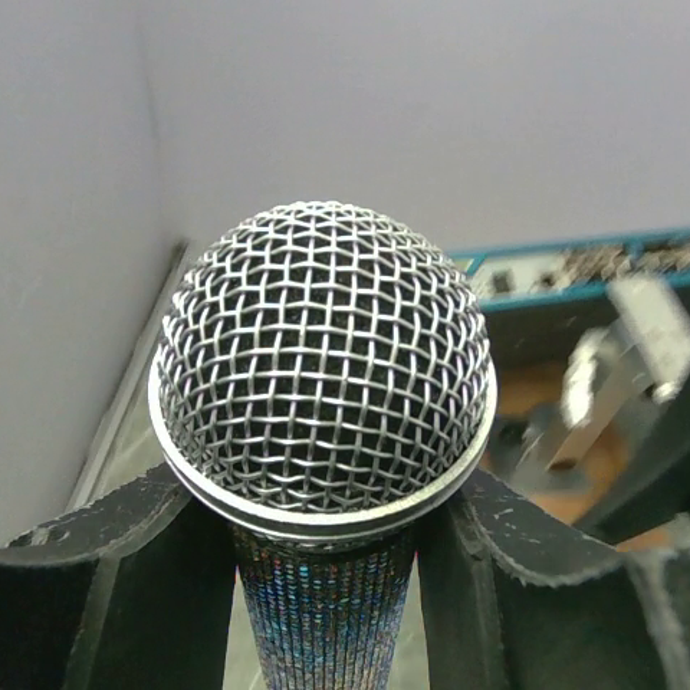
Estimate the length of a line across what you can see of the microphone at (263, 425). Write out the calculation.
Physical span ≈ 4.8 cm
Endpoints: (150, 378), (443, 500)
Apparent span = sqrt((443 - 150)^2 + (500 - 378)^2) = 317 px
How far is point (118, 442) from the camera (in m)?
0.64
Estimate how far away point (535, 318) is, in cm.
48.7
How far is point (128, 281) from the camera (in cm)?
72.5
